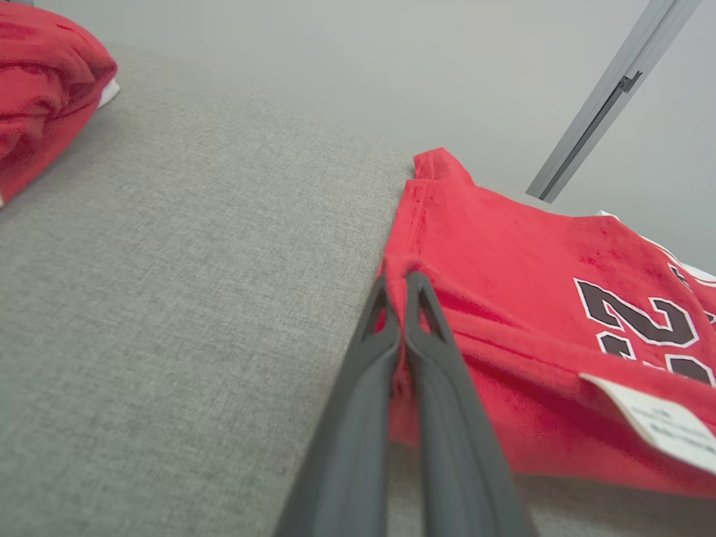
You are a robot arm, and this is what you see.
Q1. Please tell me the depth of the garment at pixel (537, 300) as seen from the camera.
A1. 23 cm

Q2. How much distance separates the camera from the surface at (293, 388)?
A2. 16 cm

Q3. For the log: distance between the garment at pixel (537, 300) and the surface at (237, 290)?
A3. 17 cm

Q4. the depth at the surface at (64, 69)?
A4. 19 cm

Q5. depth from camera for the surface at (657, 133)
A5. 57 cm

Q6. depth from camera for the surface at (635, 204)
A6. 65 cm

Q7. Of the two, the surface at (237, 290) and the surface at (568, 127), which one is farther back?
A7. The surface at (568, 127)

